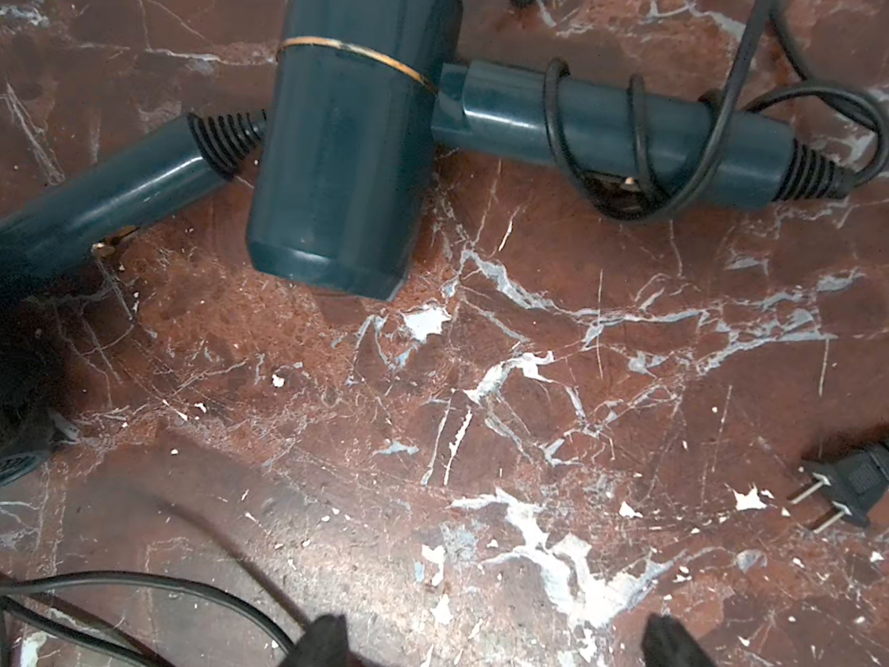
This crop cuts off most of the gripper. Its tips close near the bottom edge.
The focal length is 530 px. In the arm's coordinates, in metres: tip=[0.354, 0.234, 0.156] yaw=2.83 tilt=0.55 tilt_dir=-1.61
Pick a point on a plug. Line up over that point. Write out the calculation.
Plug: at (839, 491)
Going straight down, the gripper lands at: (546, 478)
Error right in the image ≈ 0.114 m
Error up in the image ≈ 0.002 m
Image right, in the arm's axes = (cos(yaw), sin(yaw)) = (cos(2.83), sin(2.83)) = (-0.952, 0.307)
Image up, in the arm's axes = (-sin(yaw), cos(yaw)) = (-0.307, -0.952)
Move = error right × image right + error up × image up = 0.114 × (-0.952, 0.307) + 0.002 × (-0.307, -0.952) = (-0.109, 0.033) m
Target = tip + move = (0.354, 0.234) + (-0.109, 0.033) = (0.245, 0.267) m
Distance to move = √((-0.109)² + 0.033²) = 0.114 m
Lined up before moving (within 0.02 m)? 0.114 ≥ 0.02, so no
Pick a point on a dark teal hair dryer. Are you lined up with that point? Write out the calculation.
Dark teal hair dryer: at (347, 102)
Going straight down, the gripper lands at: (546, 478)
Error right in the image ≈ -0.067 m
Error up in the image ≈ 0.133 m
Image right, in the arm's axes = (cos(yaw), sin(yaw)) = (cos(2.83), sin(2.83)) = (-0.952, 0.307)
Image up, in the arm's axes = (-sin(yaw), cos(yaw)) = (-0.307, -0.952)
Move = error right × image right + error up × image up = -0.067 × (-0.952, 0.307) + 0.133 × (-0.307, -0.952) = (0.023, -0.147) m
Target = tip + move = (0.354, 0.234) + (0.023, -0.147) = (0.377, 0.087) m
Distance to move = √(0.023² + (-0.147)²) = 0.149 m
Lined up (within 0.02 m)? 0.149 ≥ 0.02, so no
